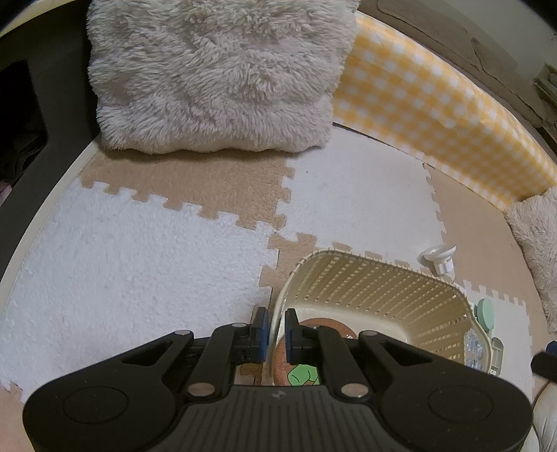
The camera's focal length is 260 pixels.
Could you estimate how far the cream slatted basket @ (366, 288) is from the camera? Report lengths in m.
It's 0.233 m away.
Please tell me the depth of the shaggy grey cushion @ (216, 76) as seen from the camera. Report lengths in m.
That's 0.235 m.
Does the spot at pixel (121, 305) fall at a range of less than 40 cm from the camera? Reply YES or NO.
YES
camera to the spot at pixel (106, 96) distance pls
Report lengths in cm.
23.5 cm.
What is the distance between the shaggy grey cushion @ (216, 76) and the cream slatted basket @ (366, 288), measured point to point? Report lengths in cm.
The distance is about 27.5 cm.
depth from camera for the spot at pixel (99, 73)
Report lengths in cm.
About 20.3 cm.
